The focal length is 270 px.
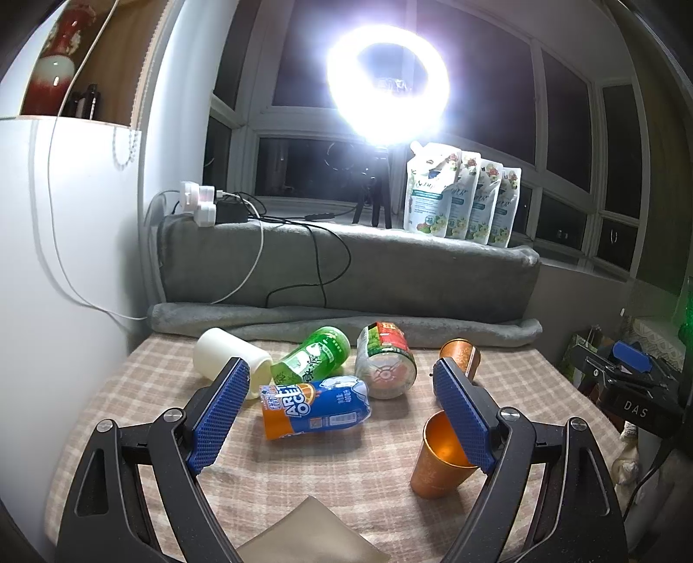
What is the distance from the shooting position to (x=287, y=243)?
44.6 centimetres

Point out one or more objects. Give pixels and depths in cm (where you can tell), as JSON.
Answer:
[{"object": "power strip", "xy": [202, 204], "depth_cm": 40.2}, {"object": "ring light", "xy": [386, 82]}, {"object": "grey blanket", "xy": [404, 274], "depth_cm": 48.2}]

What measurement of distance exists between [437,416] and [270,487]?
177 millimetres

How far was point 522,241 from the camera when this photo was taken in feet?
4.181

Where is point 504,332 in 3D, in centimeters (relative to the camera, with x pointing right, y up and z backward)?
(34.1, -9.3, -48.0)

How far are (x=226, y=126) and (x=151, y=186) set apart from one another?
65.4 centimetres

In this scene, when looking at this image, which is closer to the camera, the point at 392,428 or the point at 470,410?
the point at 470,410

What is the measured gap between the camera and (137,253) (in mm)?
419

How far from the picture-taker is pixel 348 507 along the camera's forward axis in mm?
190

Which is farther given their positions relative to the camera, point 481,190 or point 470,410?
point 481,190

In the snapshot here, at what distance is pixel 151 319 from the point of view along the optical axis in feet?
1.301

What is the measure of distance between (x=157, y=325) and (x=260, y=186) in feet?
3.019

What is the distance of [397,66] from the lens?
490 mm

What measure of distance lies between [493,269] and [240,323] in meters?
0.508

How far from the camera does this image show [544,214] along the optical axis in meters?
1.239

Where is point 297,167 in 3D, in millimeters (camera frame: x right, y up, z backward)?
(-205, 555, -1128)

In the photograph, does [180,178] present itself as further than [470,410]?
Yes

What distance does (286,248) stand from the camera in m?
0.449
